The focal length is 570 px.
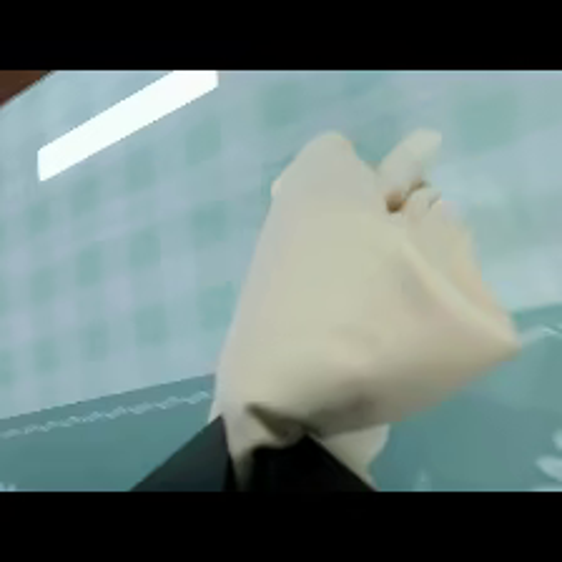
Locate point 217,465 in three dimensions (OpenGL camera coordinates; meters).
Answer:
(-0.007, -0.039, -0.149)

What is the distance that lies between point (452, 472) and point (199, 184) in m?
0.32

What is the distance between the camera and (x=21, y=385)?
641 mm

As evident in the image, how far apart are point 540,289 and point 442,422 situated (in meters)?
0.11

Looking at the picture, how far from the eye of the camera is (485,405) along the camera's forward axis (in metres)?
0.39

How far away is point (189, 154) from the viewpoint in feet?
1.73

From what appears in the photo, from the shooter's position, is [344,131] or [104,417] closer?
[344,131]

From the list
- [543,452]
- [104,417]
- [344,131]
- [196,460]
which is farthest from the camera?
[104,417]

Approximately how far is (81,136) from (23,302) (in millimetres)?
193

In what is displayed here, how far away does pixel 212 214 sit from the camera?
1.682 feet

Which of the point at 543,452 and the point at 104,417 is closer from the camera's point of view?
the point at 543,452

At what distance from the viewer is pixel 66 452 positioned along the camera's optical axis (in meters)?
0.60

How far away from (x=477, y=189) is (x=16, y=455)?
0.53m

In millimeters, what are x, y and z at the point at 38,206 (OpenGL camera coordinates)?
(-226, 117, -636)

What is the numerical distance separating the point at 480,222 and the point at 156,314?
0.29m

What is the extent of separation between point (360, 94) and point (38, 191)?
372mm

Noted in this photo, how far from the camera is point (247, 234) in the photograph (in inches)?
19.41

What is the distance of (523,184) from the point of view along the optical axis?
0.38 m

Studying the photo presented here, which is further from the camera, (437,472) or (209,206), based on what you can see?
(209,206)

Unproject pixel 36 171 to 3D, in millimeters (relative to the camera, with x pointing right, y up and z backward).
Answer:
(-231, 157, -641)

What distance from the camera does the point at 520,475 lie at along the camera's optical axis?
14.82 inches

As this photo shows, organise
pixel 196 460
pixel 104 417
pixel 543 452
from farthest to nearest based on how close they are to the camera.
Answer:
1. pixel 104 417
2. pixel 543 452
3. pixel 196 460

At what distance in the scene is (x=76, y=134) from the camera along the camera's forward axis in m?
0.61
